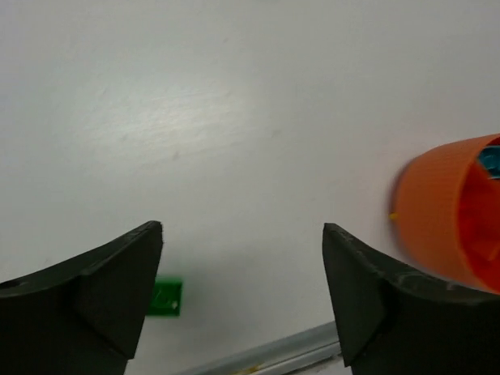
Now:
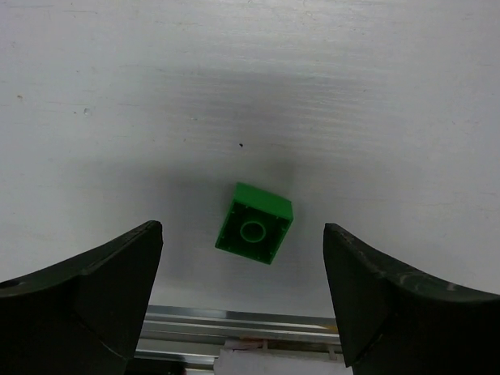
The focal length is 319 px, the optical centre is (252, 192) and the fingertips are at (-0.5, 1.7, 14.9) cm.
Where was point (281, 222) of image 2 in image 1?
[177, 287]
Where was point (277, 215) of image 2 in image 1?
[172, 282]
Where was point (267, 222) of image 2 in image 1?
[168, 292]
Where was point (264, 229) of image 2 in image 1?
[168, 297]
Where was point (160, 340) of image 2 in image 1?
out of view
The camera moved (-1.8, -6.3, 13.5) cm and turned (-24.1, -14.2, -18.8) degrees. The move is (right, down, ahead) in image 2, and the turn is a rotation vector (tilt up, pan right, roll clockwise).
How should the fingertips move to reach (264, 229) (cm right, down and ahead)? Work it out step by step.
Same point in image 1: (168, 297)
Lens distortion: small
With the camera's turn undone = (168, 297) rotated by (24.1, 14.2, 18.8) degrees = (244, 142)
Disparity in y = 142 − 229 = -87 px
Pixels from centre = 142 − 192 = -50 px
Depth = (focal length × move down − pixels from centre × move ahead) / disparity = (319 × (-6.3) − (-50) × 13.5) / (-87) = (-2009.7 − (-675)) / (-87) = -1334.7 / (-87) = 15.3 cm
Right of the camera = (x − centre x) × depth / focal length = (264 − 252) × 15.3 / 319 = 0.6 cm
Down from the camera = (y − centre y) × depth / focal length = (229 − 192) × 15.3 / 319 = 1.8 cm
Offset = (right, down, depth) − fingertips = (0.6, 1.8, 15.3) − (-0.5, 1.7, 14.9) = (1.1, 0.1, 0.4) cm
Would the fingertips close on that exact spot? yes
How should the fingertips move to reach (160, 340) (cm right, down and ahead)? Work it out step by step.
Same point in image 1: out of view, so can't triangulate
Depth by eye ≈ 24.2 cm
Right of the camera = (x − centre x) × depth / focal length = (160 − 252) × 24.2 / 319 = -7.0 cm
Down from the camera = (y − centre y) × depth / focal length = (340 − 192) × 24.2 / 319 = 11.2 cm
Offset = (right, down, depth) − fingertips = (-7.0, 11.2, 24.2) − (-0.5, 1.7, 14.9) = (-6.5, 9.5, 9.3) cm
Would the fingertips close on that exact spot? no
